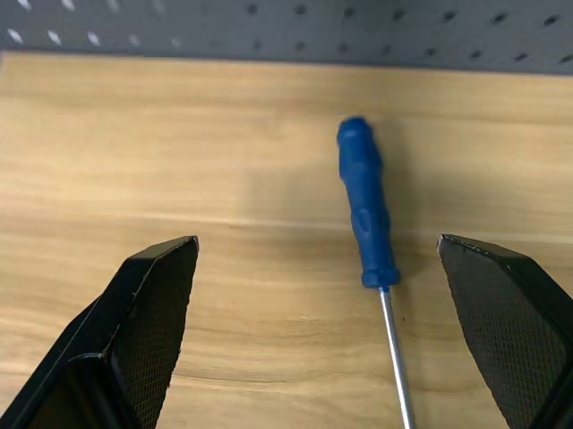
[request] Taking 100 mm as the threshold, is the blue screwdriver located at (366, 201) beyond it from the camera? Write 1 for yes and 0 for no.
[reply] 1
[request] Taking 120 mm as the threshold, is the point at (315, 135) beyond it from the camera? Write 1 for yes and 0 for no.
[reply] 1
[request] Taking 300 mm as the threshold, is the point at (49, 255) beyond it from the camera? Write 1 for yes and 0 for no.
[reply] 0
